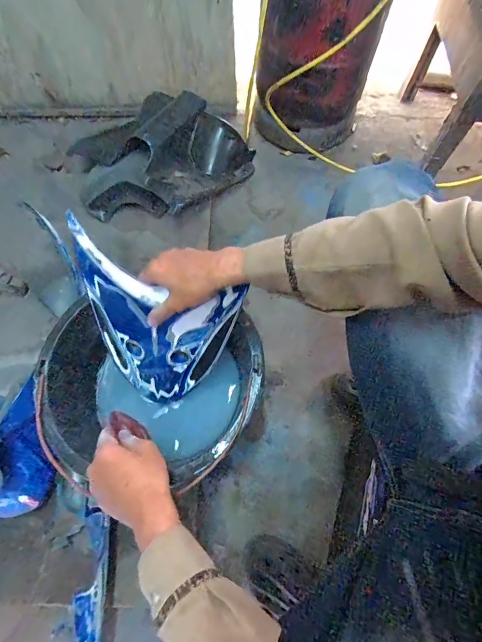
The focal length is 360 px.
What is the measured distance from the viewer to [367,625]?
0.336 meters

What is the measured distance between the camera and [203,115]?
3.059ft

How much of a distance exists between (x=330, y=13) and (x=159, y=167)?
2.264 feet

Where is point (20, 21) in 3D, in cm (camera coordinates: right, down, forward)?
(-59.1, -80.5, 96.9)

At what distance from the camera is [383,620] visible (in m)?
0.336

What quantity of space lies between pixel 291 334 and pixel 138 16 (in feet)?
3.183

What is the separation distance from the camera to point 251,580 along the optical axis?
2.002 feet

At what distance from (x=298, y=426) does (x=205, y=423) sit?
0.664ft

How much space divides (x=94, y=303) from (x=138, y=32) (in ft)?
3.031

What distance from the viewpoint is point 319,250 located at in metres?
0.383

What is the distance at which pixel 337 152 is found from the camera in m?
1.081

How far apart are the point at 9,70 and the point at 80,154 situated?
31.5cm

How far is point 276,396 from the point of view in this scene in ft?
2.635

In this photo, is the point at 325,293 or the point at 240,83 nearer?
the point at 325,293

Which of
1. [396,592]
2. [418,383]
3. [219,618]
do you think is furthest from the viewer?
[418,383]

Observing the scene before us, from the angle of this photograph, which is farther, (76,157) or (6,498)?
(76,157)

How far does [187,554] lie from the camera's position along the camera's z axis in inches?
13.50

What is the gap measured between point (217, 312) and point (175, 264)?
0.339ft

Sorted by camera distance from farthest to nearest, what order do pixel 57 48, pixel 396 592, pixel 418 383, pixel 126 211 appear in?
pixel 57 48 > pixel 126 211 > pixel 418 383 > pixel 396 592

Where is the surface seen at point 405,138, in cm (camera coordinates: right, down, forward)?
(48.4, -53.9, 106.2)

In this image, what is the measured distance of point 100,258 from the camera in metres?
0.500

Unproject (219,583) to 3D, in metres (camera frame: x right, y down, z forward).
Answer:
(-0.019, 0.234, 0.321)

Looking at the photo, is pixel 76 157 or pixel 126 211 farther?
pixel 76 157
